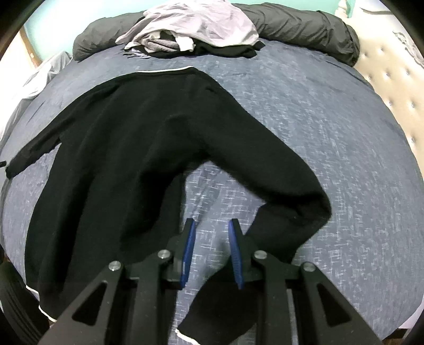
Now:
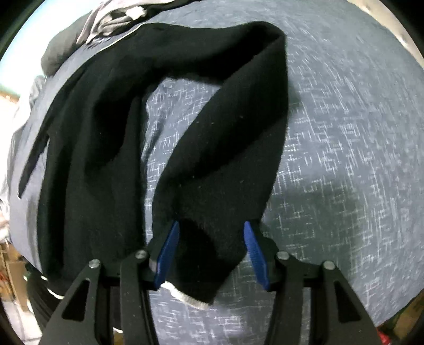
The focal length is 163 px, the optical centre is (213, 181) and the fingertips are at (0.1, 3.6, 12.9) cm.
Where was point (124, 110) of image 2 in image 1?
[165, 183]
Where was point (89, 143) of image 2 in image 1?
[129, 209]
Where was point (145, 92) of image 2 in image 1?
[186, 168]
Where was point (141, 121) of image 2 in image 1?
[181, 202]
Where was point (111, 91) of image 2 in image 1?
[162, 163]
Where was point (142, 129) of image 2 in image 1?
[181, 211]
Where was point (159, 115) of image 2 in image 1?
[200, 206]
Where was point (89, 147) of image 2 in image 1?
[129, 215]
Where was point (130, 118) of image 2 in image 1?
[171, 194]
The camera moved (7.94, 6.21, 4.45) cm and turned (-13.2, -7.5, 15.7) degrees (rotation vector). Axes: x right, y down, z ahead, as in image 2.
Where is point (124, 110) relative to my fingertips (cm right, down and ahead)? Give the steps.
Match in image 1: (165, 183)
Lens distortion: too large to triangulate
Depth by eye ≈ 18.4 cm
Right of the camera ≈ -12.1 cm
Down from the camera ≈ -9.6 cm
From the fingertips = (right, down, depth) − fingertips = (-12.1, -9.6, 18.4) − (0.1, 3.6, 12.9) = (-12.2, -13.2, 5.5) cm
Is that point where the fingertips would close? no
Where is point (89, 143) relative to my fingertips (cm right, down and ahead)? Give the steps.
Match in image 1: (129, 209)
Lens distortion: too large to triangulate
Depth by eye ≈ 15.5 cm
Right of the camera ≈ -15.4 cm
Down from the camera ≈ -4.7 cm
From the fingertips = (right, down, depth) − fingertips = (-15.4, -4.7, 15.5) − (0.1, 3.6, 12.9) = (-15.5, -8.3, 2.6) cm
Is that point where the fingertips would close? no
